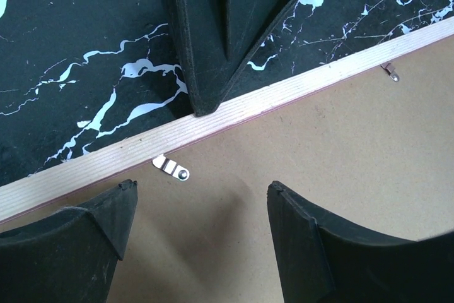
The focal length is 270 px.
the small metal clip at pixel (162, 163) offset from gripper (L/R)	Left 2 cm
